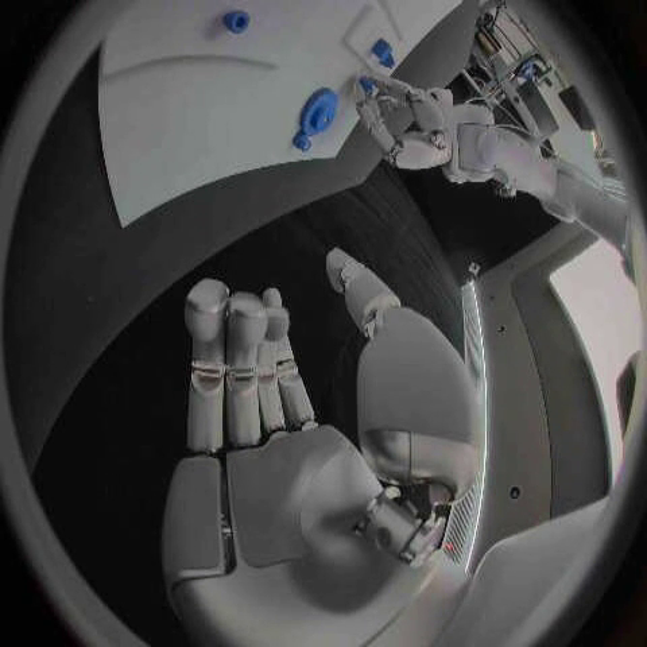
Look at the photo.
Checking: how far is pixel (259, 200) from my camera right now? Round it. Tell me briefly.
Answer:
Looks like 0.28 meters.
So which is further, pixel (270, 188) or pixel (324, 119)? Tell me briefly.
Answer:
pixel (270, 188)
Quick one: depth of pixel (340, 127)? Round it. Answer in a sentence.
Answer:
The depth is 0.26 meters.
